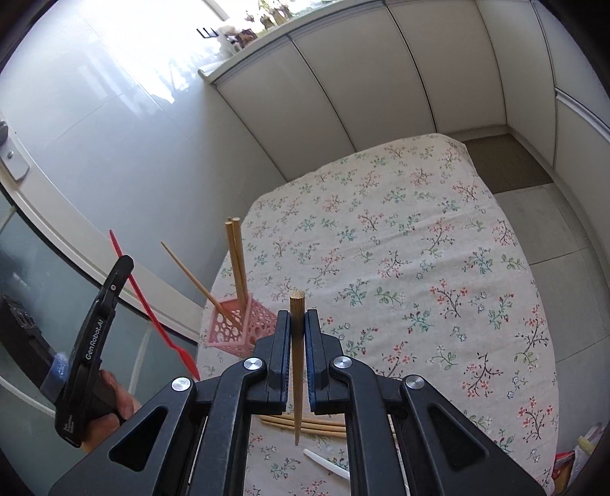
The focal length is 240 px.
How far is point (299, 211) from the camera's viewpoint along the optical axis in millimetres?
558

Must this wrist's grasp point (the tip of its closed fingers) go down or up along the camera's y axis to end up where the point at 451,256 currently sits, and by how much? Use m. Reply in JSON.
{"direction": "up", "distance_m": 0.038}

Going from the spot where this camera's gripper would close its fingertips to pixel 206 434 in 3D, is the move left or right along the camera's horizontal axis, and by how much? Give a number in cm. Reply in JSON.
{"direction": "left", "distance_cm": 2.6}

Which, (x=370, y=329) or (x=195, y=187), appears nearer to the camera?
(x=370, y=329)

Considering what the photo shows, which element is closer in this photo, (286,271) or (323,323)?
(323,323)

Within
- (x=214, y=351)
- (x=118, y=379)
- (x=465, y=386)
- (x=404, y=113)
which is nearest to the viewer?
(x=465, y=386)

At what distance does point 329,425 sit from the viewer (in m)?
0.248

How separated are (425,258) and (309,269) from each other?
21.2 cm

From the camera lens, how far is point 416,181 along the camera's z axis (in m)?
0.418

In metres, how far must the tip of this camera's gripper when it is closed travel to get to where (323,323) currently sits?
0.234

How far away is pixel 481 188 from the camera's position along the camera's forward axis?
0.321 meters

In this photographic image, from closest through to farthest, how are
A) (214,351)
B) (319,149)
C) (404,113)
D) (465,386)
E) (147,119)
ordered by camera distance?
(465,386) < (214,351) < (147,119) < (404,113) < (319,149)

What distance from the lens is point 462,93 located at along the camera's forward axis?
2.010ft

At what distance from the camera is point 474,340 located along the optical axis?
21.6 cm

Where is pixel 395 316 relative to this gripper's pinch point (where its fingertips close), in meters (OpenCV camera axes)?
(0.135, 0.045, 0.169)

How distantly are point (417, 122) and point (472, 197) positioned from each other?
2.326ft

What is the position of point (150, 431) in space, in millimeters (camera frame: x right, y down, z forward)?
(-47, 55, 48)

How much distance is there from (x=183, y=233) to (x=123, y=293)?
32.1 centimetres

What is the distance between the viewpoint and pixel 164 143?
590 millimetres

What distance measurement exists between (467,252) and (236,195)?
2.611ft

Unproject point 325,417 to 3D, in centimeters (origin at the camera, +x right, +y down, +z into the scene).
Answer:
(3.7, 21.4, 26.1)

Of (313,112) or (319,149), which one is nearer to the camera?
(313,112)

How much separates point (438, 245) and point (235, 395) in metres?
0.359

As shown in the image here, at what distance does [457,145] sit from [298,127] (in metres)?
0.724

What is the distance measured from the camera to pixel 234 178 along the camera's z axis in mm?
866

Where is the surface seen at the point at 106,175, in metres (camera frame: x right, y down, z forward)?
(-0.489, -0.210, 0.421)

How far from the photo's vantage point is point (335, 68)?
2.255 ft
